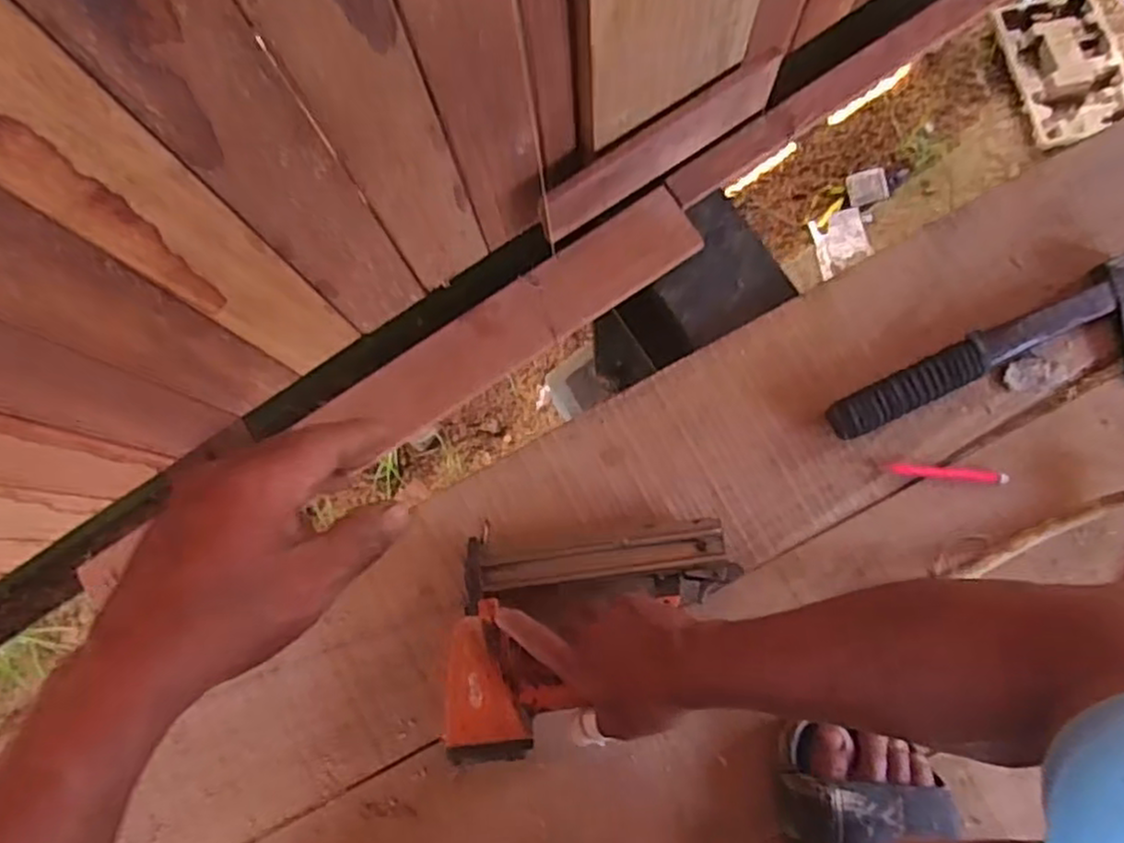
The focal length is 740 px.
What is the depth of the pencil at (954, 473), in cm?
60.1
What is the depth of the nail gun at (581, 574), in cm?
57.8
